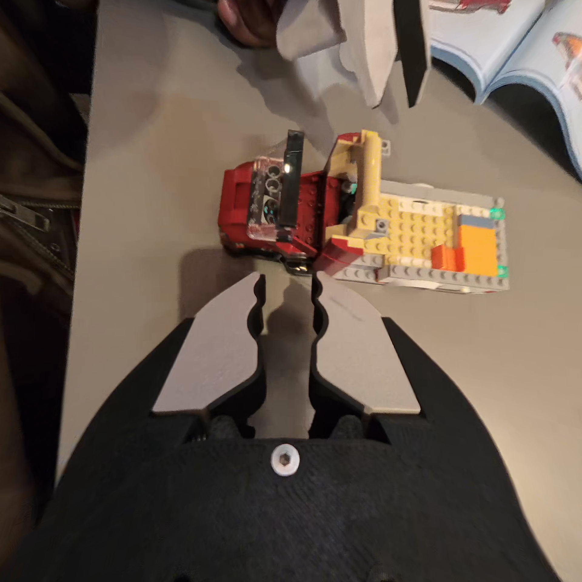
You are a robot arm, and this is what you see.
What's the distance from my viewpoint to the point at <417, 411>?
The depth is 6.3 cm.
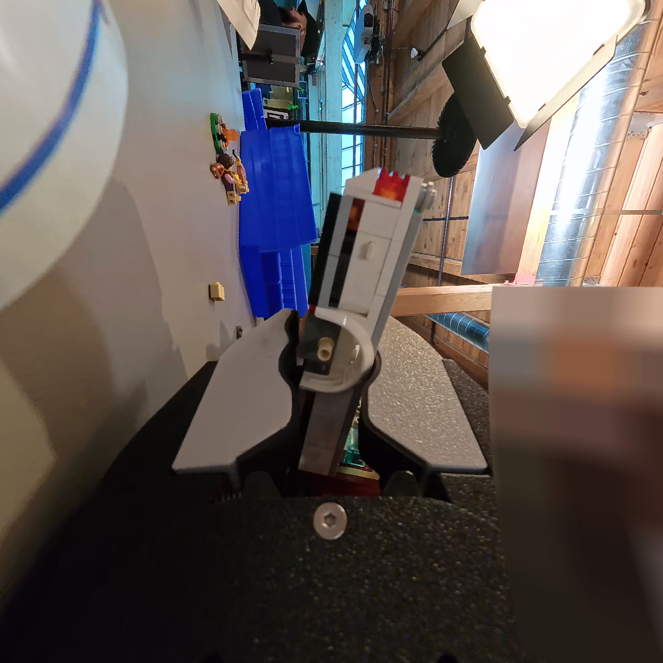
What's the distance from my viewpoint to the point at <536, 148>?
The depth is 208.0 cm.
